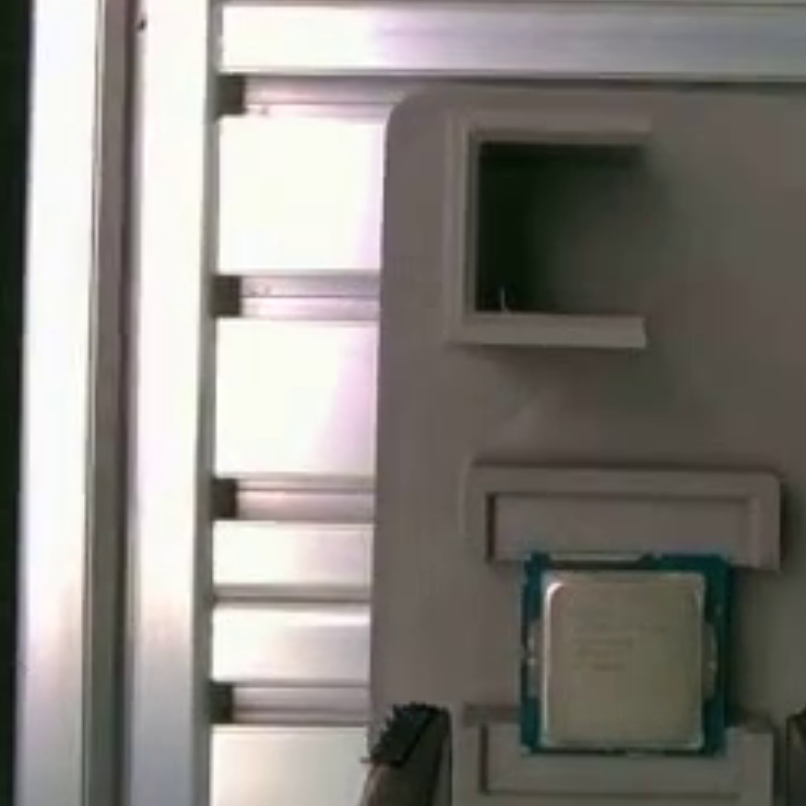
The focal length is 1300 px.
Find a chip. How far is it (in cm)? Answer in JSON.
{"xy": [630, 653], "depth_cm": 23.6}
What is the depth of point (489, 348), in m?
0.252
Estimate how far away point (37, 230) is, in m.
0.257
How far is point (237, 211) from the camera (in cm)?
25.9
